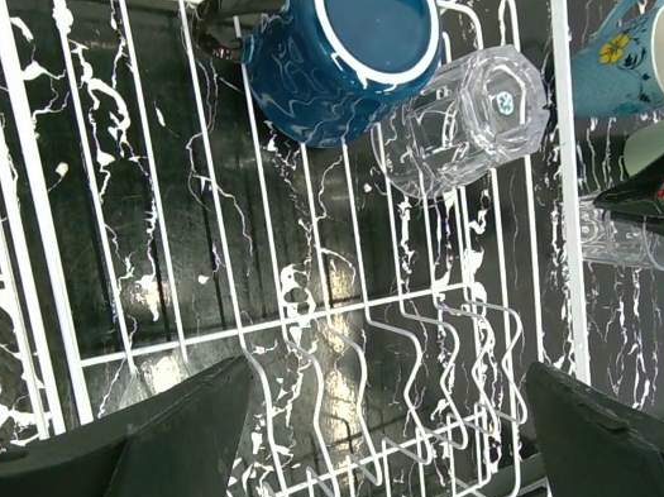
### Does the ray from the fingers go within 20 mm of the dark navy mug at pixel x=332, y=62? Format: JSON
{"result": false}

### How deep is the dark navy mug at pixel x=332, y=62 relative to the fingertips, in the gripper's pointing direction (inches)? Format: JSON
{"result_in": 6.1}

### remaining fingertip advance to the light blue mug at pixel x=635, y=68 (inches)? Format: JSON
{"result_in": 13.2}

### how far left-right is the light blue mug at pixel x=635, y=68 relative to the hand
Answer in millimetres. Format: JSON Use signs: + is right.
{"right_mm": 200}

